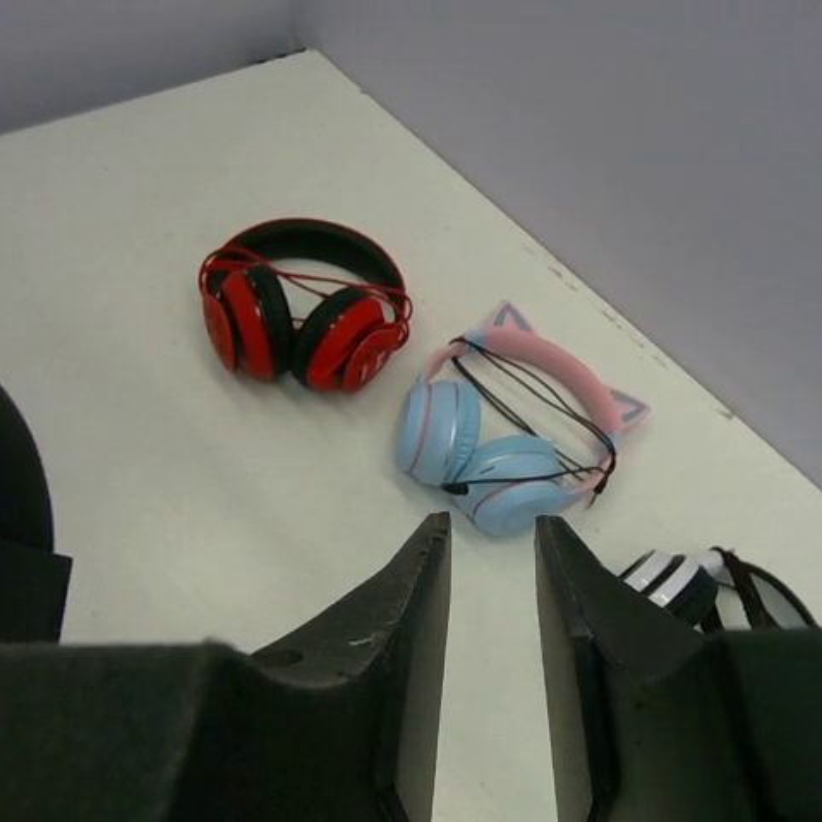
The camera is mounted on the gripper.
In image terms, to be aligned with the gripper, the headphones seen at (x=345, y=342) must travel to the right.
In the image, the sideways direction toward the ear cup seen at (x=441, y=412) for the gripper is left.
